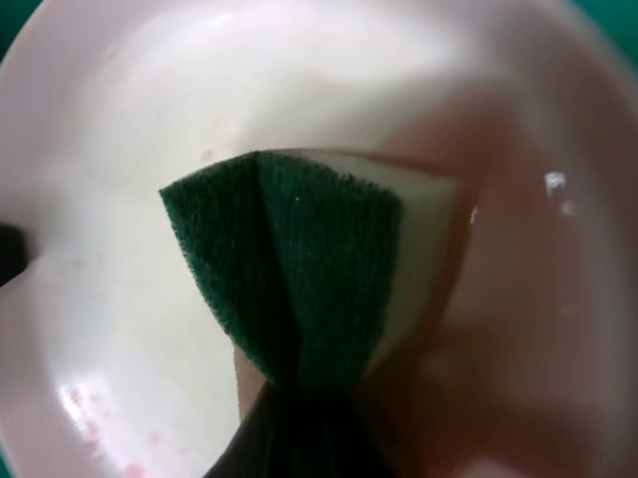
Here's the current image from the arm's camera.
Input: depth of the spot at x=247, y=27
Measure in millimeters. A rough figure will do. Tell me briefly.
Output: About 106 mm.
Input: Tell me the distance from the camera to the spot at x=468, y=298. Measure in millimeters. A rough figure will do. Answer in a sentence.
Output: Its depth is about 96 mm.
Input: Determine the distance from the spot at x=637, y=446 to the spot at x=1, y=227. Measure in millimeters. A rough figure will do. Tell me briefly.
Output: Around 169 mm.
Input: Find the depth of the spot at x=637, y=446. Measure in millimeters. A rough figure will do. Tell me briefly.
Output: Approximately 85 mm.
Input: Find how much deeper the spot at x=12, y=278 is than the spot at x=305, y=44 in this image. Measure in millimeters. A rough figure will do. Tell me briefly.
Output: Looks like 30 mm.
